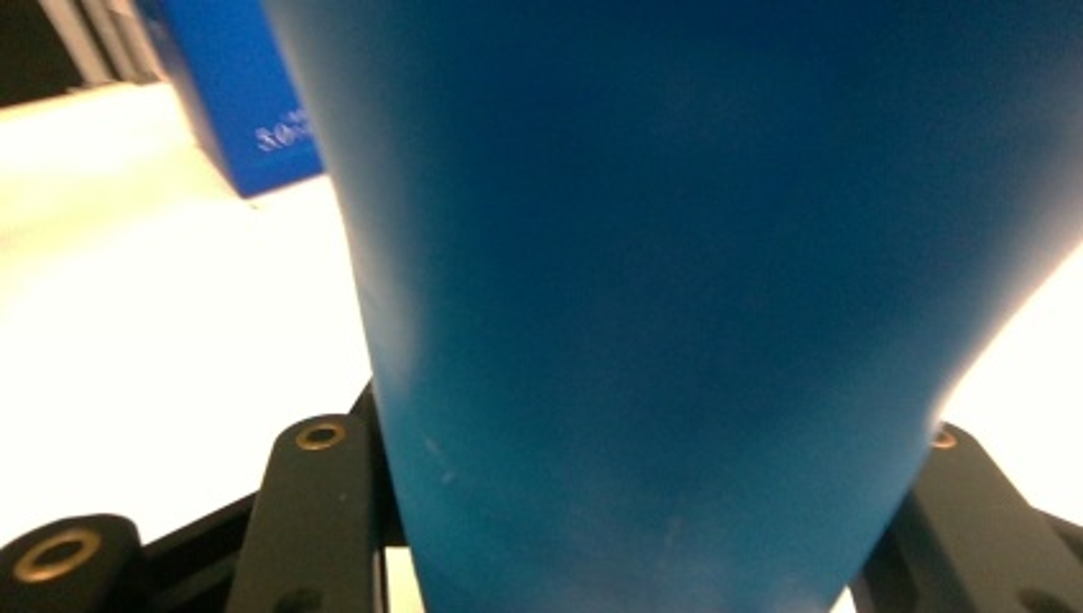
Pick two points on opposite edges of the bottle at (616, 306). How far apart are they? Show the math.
Real span ~ 5.9 cm
Edge pixels: (363, 306), (1015, 306)
Span in pixels = 1015 - 363 = 652 px
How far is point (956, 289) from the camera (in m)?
0.044
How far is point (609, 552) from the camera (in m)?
0.063
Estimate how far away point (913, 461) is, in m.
0.061
